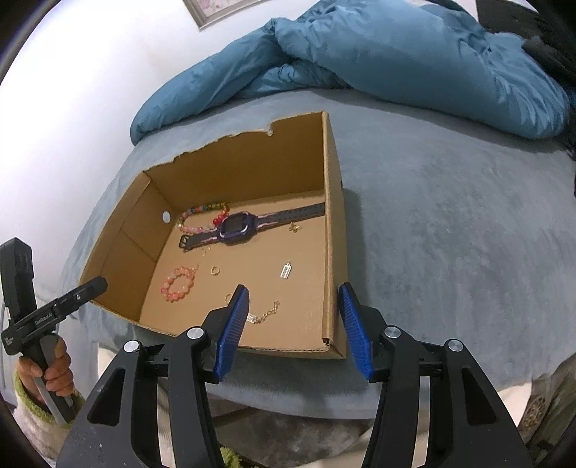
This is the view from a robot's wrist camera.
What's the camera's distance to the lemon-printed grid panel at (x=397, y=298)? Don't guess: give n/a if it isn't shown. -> n/a
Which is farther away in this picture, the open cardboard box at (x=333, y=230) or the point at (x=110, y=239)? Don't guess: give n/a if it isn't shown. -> the point at (x=110, y=239)
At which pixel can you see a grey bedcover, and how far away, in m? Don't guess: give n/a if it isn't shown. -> (x=450, y=234), 0.199 m
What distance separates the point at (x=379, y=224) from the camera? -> 0.234 m
